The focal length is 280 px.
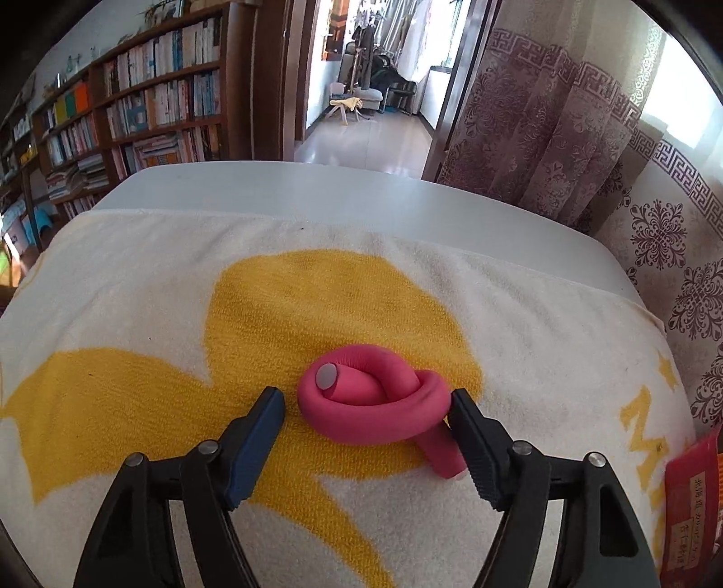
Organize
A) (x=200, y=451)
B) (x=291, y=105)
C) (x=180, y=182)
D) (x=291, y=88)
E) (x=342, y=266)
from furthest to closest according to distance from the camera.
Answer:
(x=291, y=105)
(x=291, y=88)
(x=180, y=182)
(x=342, y=266)
(x=200, y=451)

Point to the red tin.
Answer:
(691,502)

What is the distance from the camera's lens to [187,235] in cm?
18.1

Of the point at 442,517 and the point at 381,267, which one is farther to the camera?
the point at 381,267

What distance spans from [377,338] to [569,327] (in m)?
0.16

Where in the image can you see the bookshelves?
[135,104]

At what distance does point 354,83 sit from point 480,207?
11.605ft

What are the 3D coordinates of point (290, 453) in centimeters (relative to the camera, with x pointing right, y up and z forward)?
(-3.2, -5.7, 10.5)

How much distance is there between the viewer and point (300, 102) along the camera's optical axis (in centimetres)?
169.8

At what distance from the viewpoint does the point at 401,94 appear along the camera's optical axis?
3.06 metres

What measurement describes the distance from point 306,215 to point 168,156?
128.2cm

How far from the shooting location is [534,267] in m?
0.22

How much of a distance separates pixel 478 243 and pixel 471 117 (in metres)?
0.29

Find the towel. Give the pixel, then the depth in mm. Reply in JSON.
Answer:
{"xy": [135, 289], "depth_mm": 141}

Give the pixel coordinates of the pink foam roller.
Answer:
[374,407]

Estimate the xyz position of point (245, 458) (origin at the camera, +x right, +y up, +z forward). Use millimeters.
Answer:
(-38, -44, 73)

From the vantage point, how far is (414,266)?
0.19m

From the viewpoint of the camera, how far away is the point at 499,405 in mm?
131

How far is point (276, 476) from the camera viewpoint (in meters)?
0.10

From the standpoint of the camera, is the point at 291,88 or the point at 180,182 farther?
the point at 291,88

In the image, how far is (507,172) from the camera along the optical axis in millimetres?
346
